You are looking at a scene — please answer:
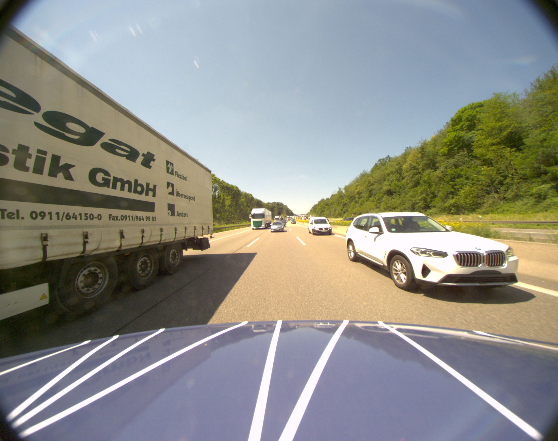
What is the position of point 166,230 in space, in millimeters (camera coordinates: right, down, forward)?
(-3203, 229, 5534)

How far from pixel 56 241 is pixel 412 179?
71.0 meters

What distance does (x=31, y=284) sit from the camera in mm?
2844

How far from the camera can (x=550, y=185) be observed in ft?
81.8

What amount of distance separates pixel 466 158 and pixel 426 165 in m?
16.9

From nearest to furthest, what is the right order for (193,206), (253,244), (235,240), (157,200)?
(157,200), (193,206), (253,244), (235,240)

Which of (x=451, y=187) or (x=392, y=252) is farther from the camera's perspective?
(x=451, y=187)

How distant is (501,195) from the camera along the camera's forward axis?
30014 mm

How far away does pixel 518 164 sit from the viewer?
28.0 m

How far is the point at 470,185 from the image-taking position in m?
33.6

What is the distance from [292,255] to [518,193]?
40945mm

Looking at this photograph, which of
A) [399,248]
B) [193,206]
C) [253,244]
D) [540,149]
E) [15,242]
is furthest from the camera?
[540,149]

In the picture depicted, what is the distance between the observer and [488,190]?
109 ft

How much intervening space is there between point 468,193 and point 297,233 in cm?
3231

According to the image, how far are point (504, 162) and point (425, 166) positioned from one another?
24488 millimetres

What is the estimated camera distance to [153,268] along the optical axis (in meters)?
5.01

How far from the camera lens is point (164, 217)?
5400 mm

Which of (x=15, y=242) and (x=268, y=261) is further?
(x=268, y=261)

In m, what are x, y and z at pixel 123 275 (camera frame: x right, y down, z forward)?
(-3.34, 1.13, 4.19)

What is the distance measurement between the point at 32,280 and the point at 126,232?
57.0 inches

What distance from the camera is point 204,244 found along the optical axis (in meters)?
8.15

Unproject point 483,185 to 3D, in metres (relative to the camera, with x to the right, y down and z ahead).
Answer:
(35.24, -6.39, 33.96)
